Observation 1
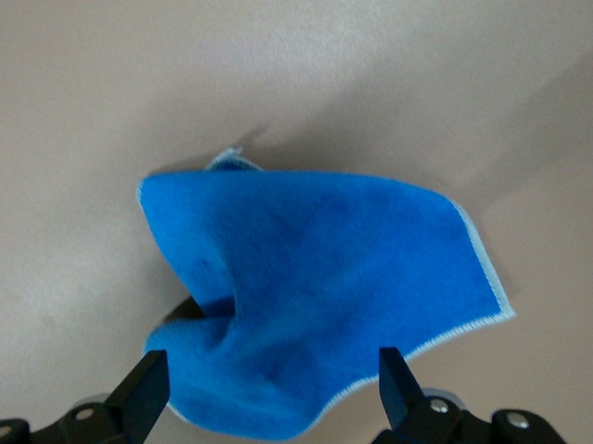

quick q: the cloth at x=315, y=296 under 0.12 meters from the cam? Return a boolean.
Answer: false
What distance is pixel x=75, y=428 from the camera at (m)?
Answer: 0.097
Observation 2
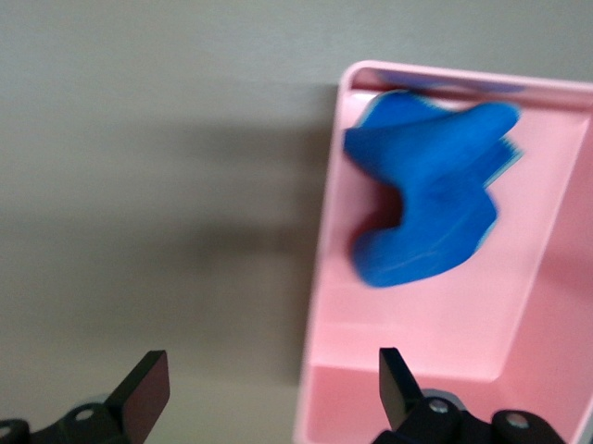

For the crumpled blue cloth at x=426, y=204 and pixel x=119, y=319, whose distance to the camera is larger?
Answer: pixel x=119, y=319
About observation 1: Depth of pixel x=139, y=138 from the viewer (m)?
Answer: 0.193
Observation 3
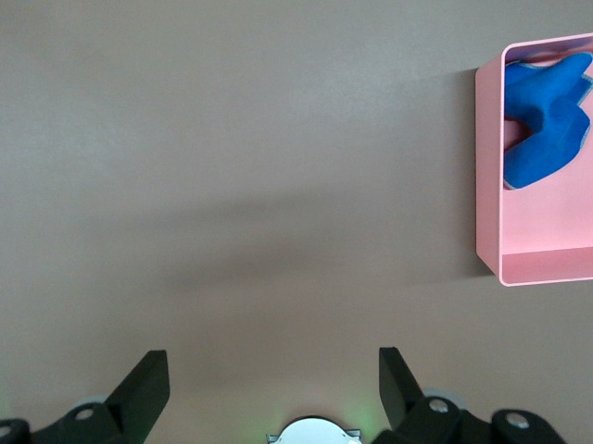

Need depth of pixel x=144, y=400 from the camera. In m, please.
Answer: 0.126
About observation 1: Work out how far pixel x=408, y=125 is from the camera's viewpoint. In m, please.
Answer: 0.194
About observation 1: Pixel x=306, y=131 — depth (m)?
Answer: 0.194
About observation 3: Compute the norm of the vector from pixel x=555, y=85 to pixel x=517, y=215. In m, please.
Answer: 0.202
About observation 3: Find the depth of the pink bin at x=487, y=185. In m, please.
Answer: 0.525
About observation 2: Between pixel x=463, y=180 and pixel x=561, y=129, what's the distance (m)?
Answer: 0.110
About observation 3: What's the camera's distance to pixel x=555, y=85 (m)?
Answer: 0.477
